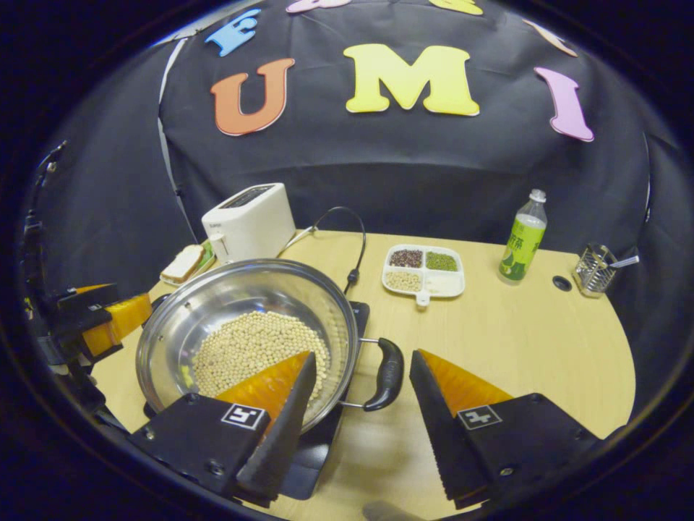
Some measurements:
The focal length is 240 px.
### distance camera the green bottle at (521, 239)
0.332 m

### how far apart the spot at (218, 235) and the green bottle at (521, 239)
0.563 m

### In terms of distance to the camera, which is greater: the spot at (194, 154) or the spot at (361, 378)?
the spot at (194, 154)

